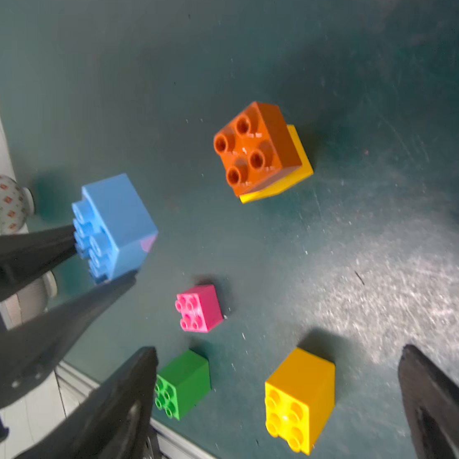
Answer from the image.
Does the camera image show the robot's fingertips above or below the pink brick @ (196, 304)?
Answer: Below.
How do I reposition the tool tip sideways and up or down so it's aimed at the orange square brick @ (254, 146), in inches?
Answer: 0.3 in to the left, 2.1 in up.
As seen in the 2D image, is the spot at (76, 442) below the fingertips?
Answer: Yes.
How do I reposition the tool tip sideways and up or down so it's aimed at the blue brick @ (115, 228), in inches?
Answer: 2.6 in to the left, 1.1 in up.
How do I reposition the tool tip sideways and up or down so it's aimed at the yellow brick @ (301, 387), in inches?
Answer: 0.8 in to the right, 3.3 in down.
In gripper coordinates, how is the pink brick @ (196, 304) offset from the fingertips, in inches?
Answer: 2.5 in to the left, 3.5 in down, 4.6 in forward.
